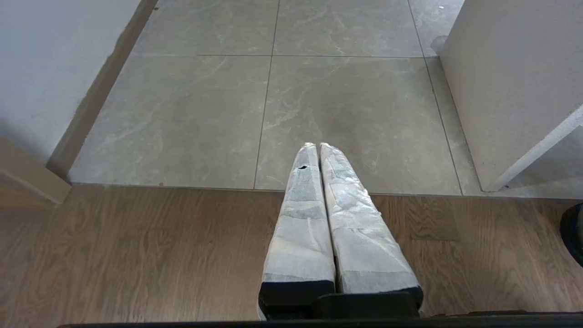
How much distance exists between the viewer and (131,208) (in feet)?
2.84

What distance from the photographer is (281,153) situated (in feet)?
3.15

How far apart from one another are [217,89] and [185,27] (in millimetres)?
465

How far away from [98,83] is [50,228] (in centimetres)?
53.4

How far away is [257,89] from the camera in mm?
1120

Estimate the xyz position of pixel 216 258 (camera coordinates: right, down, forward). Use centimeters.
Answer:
(-19.8, 23.7, 78.5)

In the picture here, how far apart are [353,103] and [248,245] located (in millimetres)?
620

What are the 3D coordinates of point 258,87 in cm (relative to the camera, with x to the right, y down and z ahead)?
(-12.6, -31.5, 112.6)

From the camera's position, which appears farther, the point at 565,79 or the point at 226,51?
the point at 226,51

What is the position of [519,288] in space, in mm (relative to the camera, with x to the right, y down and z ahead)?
(568, 296, 728)

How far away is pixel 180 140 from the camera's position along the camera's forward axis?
99.6 centimetres

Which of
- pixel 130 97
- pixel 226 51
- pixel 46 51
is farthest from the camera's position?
pixel 226 51

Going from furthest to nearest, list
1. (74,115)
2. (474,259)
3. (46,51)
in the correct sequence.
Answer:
(74,115) → (46,51) → (474,259)

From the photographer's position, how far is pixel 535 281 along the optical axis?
735 mm

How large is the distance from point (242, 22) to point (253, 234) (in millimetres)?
1026

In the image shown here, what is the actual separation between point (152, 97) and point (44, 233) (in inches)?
22.00

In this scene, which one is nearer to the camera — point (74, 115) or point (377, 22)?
point (74, 115)

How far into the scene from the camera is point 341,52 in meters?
1.22

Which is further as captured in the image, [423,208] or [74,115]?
[74,115]

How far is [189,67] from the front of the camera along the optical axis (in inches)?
47.17

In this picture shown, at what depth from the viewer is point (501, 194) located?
858mm

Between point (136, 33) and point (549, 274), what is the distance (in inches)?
66.68

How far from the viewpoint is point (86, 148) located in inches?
38.79
